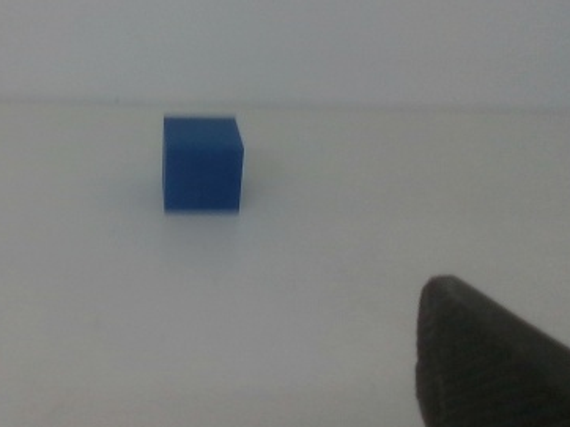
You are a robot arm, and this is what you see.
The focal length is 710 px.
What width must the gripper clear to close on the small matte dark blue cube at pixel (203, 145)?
5 centimetres
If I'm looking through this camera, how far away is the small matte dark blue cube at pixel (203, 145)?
47 centimetres
